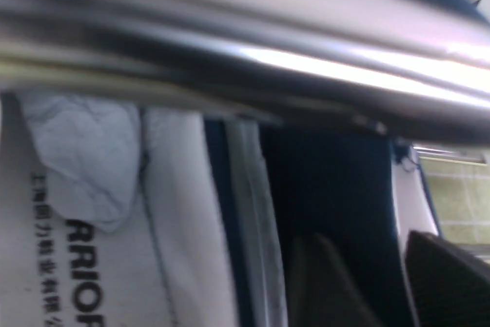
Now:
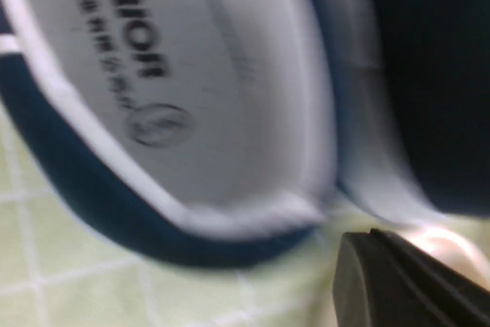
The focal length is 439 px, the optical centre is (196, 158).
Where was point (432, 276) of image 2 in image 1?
on the gripper
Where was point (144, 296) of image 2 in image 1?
out of view
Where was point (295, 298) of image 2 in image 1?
out of view
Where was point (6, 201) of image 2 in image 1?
out of view
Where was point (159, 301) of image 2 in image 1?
out of view
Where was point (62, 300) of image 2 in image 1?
out of view
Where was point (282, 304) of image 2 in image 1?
out of view
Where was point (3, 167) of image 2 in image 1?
out of view
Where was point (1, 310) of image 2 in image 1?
out of view
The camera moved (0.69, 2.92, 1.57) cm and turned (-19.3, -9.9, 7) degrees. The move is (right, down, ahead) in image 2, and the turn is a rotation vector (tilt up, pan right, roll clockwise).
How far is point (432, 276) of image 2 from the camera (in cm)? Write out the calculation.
Same point in image 1: it moves with the camera, so can't triangulate
Depth ≈ 8.9 cm
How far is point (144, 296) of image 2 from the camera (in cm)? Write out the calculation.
Same point in image 1: out of view, so can't triangulate
Depth ≈ 21.2 cm
